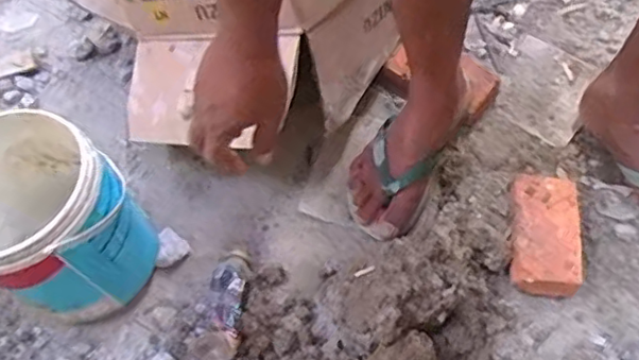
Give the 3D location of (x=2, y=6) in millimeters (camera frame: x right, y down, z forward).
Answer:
(-493, -269, 1072)

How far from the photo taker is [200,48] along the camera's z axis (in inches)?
32.84

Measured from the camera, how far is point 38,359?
0.78 m

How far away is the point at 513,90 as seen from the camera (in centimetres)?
94.8

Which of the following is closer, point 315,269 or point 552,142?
point 315,269

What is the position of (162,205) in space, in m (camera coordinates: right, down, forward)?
(-0.205, 0.035, 0.870)

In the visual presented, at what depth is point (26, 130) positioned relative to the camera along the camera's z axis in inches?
29.53

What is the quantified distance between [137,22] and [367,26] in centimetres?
30.2

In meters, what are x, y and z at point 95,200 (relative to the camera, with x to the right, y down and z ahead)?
(-0.223, 0.021, 0.665)

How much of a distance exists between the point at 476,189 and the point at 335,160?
19.7 centimetres

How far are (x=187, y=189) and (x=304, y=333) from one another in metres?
0.26

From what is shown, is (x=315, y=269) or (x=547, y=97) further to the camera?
(x=547, y=97)

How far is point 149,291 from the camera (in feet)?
2.65

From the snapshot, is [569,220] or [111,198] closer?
[111,198]

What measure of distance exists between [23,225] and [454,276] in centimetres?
52.0

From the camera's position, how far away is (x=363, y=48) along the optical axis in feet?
2.88

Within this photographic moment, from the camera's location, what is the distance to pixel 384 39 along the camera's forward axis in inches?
36.12

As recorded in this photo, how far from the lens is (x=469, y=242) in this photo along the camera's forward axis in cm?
78.6

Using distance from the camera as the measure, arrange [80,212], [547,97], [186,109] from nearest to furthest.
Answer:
[80,212], [186,109], [547,97]

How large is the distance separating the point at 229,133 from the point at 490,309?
1.278ft

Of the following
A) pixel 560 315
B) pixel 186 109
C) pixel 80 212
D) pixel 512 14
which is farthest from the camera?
pixel 512 14

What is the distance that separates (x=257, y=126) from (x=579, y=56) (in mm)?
601

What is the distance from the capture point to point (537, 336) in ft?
2.39
